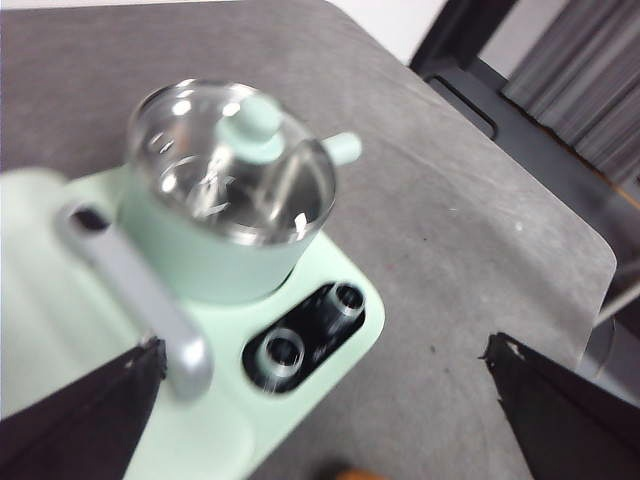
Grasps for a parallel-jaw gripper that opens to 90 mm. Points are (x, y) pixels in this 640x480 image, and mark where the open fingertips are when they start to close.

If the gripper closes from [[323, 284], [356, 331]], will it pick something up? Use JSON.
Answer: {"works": false, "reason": "blocked"}

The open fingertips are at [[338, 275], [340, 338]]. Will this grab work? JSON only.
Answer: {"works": true}

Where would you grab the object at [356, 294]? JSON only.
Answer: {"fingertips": [[339, 341], [342, 273]]}

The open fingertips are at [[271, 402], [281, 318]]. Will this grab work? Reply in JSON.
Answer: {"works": false, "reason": "blocked"}

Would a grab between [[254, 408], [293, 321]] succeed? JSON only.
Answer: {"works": false, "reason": "blocked"}

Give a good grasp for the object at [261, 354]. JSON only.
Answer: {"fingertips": [[238, 359], [308, 350]]}

